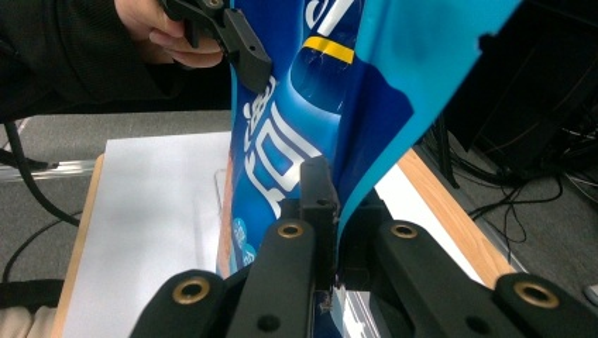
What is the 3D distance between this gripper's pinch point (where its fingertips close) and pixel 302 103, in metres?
0.033

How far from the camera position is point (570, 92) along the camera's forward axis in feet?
3.963

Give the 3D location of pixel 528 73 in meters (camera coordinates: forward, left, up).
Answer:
(1.322, -0.999, 0.413)

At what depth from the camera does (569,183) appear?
1595mm

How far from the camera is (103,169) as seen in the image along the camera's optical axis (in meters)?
0.486

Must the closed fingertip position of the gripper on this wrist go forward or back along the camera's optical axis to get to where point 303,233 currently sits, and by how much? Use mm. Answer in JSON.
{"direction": "back", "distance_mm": 41}

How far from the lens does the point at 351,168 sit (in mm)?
80

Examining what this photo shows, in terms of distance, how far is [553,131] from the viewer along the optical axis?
1287 mm

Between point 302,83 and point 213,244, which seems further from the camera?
point 213,244

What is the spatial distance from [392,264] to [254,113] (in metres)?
0.120

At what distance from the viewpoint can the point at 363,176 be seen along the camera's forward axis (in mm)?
73

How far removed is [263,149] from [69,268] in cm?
37.4

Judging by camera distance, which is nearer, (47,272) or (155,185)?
(155,185)

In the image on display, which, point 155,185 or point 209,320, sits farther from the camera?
point 155,185

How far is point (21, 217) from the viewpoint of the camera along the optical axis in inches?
43.81

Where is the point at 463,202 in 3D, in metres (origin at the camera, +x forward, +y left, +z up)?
(1.414, -0.763, -0.155)

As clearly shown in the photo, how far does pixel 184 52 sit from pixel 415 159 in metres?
0.507

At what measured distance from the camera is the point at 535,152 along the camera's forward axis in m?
1.368

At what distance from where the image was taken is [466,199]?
143.3 centimetres

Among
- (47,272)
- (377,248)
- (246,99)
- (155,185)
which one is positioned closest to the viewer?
(377,248)

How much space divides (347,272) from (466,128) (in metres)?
1.763

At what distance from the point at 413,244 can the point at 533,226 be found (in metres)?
1.653

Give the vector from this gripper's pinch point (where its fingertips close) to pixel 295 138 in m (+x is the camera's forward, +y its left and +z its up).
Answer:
(0.016, 0.010, 0.019)

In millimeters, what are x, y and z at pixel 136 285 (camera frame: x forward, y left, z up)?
(360, 192, -138)

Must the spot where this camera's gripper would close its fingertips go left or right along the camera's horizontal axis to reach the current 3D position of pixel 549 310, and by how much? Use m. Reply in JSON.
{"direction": "right", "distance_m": 0.033}

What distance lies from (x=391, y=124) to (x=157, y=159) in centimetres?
51.8

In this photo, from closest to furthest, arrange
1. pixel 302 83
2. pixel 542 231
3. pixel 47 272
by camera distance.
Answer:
pixel 302 83
pixel 47 272
pixel 542 231
